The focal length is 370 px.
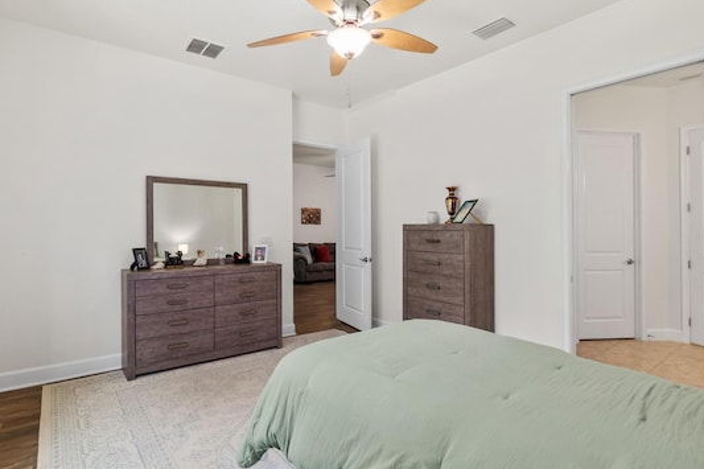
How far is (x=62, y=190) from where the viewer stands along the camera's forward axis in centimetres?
297

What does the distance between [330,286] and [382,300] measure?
10.4ft

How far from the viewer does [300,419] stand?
141 cm

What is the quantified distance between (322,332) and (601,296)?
10.4 ft

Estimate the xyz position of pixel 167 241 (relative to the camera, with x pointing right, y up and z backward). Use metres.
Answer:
(-1.77, -0.06, -3.45)

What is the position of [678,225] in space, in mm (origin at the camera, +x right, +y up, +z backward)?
(3507, 99, -4116)

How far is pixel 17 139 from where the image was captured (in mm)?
2794

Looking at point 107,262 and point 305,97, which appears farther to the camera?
point 305,97

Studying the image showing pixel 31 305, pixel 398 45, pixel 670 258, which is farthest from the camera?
pixel 670 258

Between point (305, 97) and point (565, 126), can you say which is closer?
point (565, 126)

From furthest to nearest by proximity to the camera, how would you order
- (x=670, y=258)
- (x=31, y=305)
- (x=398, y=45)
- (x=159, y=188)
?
1. (x=670, y=258)
2. (x=159, y=188)
3. (x=31, y=305)
4. (x=398, y=45)

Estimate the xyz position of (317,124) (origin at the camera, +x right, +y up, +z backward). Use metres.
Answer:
(-0.45, 1.42, -4.78)

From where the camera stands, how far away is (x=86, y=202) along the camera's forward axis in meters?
3.07

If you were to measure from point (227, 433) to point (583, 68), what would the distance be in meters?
3.58

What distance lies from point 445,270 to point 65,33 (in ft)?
12.4

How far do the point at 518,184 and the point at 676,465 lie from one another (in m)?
2.68

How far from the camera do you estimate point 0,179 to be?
2733 mm

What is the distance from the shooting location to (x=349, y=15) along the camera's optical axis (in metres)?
2.07

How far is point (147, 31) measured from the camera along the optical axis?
2947 mm

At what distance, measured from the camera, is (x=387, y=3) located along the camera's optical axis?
1.97m

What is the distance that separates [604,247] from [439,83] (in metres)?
2.59

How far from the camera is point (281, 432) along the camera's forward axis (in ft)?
4.86
